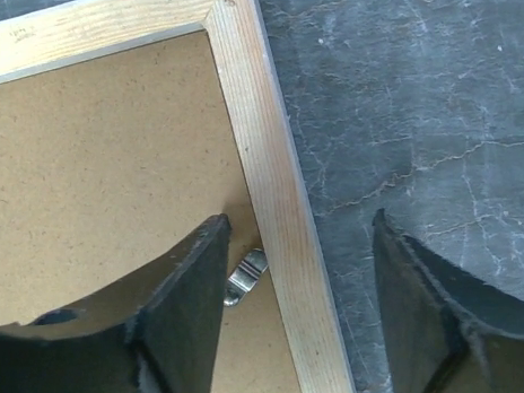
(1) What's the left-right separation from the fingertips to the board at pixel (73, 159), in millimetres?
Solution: About 73 millimetres to the left, I think.
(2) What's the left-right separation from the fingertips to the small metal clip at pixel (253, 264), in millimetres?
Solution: About 15 millimetres to the left, I think.
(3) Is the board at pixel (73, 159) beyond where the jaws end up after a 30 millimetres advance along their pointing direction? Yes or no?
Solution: No
